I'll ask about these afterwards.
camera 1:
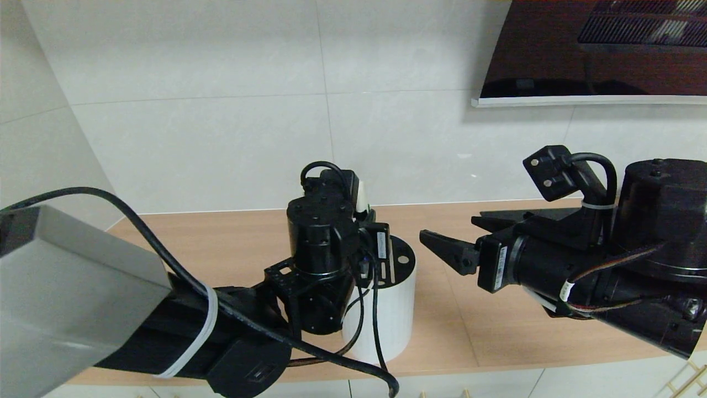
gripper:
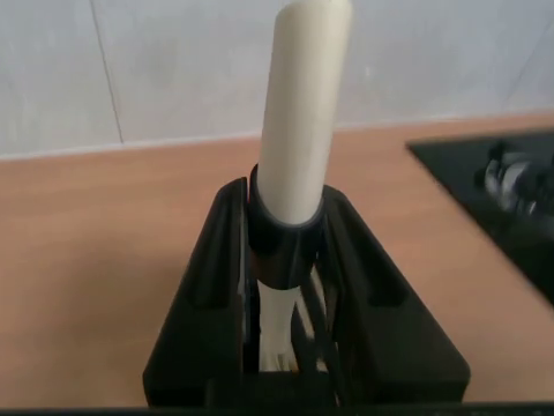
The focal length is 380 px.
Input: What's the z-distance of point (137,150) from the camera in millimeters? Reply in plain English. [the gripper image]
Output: Maybe 611 mm.
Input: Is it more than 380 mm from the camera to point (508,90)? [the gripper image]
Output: Yes.
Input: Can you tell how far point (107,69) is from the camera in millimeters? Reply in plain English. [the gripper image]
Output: About 542 mm.
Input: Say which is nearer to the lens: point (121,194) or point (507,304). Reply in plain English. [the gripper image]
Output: It looks like point (507,304) is nearer.
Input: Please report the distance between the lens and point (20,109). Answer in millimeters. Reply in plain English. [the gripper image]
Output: Roughly 536 mm from the viewpoint.
